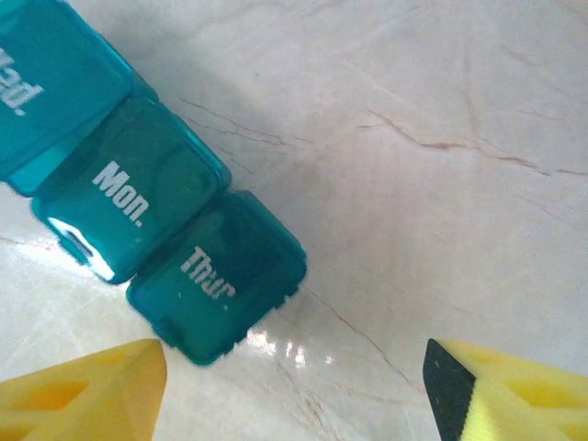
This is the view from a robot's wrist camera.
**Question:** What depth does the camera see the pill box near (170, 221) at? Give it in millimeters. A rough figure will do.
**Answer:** 83 mm.

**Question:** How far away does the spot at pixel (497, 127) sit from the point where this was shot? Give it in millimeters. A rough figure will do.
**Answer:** I'd estimate 103 mm.

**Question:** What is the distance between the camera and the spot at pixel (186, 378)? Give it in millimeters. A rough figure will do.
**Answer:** That's 114 mm.

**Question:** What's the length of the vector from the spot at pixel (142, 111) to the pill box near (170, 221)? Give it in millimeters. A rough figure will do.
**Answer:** It's about 25 mm.

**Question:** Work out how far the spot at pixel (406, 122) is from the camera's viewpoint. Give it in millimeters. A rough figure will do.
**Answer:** The camera is 103 mm from the spot at pixel (406, 122).

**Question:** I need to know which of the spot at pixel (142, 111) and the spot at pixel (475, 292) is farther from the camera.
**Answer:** Looks like the spot at pixel (475, 292).

